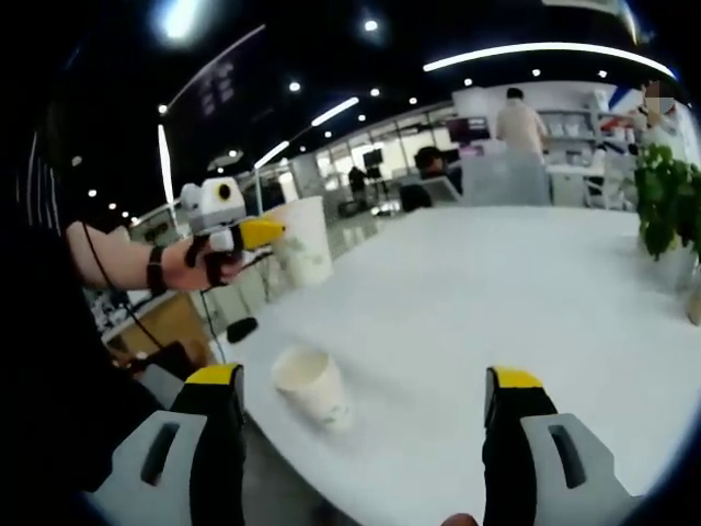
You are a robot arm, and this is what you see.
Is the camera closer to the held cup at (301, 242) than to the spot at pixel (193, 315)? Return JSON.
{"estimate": true}
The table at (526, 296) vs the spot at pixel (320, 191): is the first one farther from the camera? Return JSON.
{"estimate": false}
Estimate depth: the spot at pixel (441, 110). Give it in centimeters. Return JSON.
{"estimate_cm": 444.3}
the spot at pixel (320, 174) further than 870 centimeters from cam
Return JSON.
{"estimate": false}
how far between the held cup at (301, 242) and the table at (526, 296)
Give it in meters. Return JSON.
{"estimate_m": 0.420}
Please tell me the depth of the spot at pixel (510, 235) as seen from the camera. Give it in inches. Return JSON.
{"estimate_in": 25.4}
